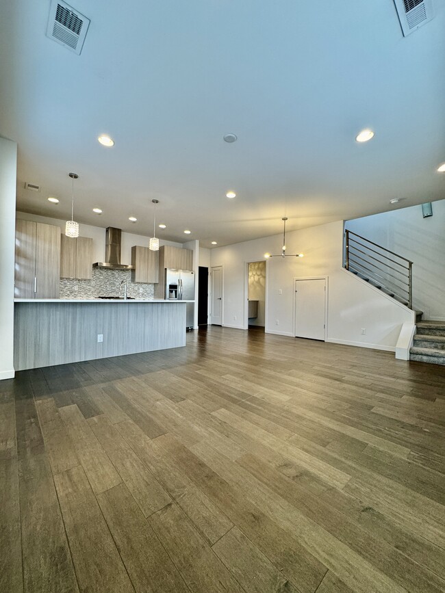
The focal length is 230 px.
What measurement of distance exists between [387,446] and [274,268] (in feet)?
18.8

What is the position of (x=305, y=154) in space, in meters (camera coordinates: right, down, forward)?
(1.08, -1.84, 3.03)

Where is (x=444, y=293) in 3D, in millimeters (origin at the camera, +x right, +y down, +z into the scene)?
(5261, -65, 5527)

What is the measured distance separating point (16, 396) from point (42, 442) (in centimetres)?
114

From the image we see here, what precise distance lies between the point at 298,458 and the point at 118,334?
142 inches

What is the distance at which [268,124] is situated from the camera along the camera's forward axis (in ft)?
8.25

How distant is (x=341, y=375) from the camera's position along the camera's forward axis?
10.9 ft

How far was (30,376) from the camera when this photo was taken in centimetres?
310

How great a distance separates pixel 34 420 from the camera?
6.70ft

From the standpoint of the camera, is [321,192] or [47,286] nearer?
[321,192]

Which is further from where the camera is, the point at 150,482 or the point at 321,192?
the point at 321,192

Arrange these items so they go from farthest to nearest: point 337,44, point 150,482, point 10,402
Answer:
point 10,402, point 337,44, point 150,482

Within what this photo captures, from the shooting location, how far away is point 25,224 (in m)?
4.88

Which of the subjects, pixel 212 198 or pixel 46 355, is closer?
pixel 46 355

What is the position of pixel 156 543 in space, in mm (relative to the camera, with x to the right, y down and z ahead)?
(-295, 1102, 1041)

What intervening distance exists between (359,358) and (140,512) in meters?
4.34

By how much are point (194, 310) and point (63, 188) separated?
16.2ft

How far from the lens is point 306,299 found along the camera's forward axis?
21.0 ft

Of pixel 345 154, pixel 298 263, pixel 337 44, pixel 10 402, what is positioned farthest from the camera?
pixel 298 263

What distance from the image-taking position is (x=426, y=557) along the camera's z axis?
100 centimetres

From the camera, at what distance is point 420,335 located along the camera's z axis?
15.1ft

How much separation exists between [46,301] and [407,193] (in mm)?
6233

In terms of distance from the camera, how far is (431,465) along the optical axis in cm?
157
